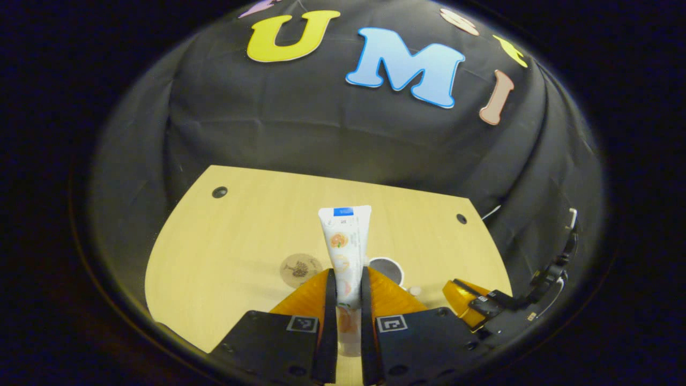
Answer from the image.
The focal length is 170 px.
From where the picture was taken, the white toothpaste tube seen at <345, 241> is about 4.7 inches away.
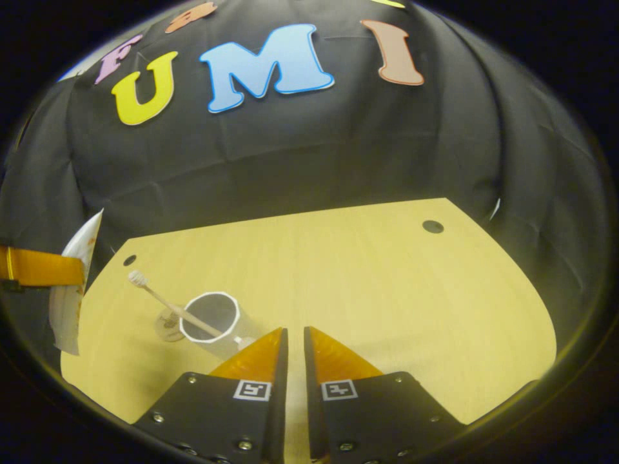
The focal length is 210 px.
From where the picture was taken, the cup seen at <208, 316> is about 8.9 inches away.
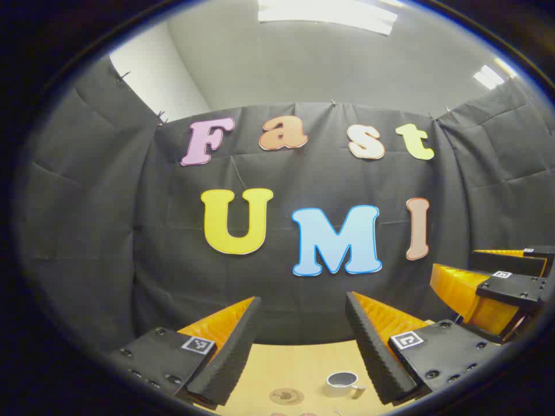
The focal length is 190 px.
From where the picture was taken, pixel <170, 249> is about 32.3 inches away.
